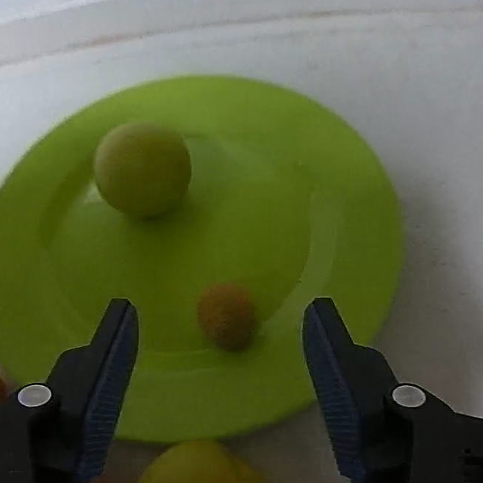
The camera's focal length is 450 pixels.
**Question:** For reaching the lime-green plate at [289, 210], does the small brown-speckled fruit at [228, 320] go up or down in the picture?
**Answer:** Up

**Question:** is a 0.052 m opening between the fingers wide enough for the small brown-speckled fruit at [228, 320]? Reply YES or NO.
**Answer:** YES

